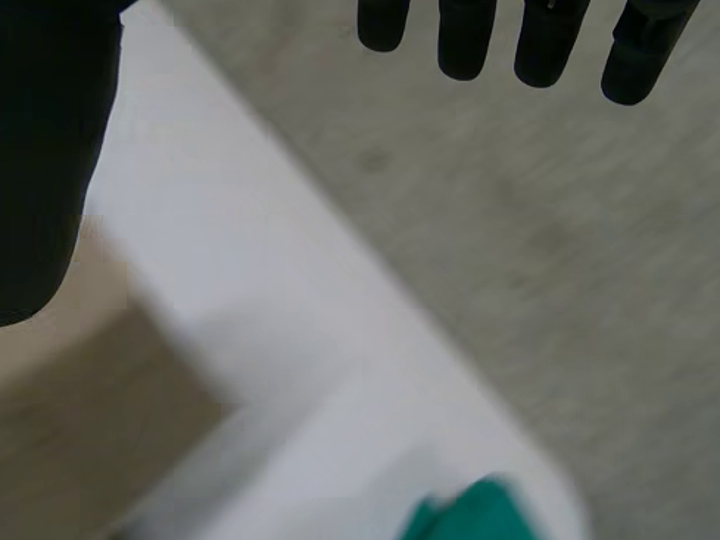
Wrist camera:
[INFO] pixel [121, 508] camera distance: 9.3 inches
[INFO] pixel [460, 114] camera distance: 23.7 inches
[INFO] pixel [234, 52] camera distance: 26.4 inches
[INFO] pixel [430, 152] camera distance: 24.5 inches
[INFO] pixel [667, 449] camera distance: 24.1 inches
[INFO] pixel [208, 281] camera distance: 14.9 inches
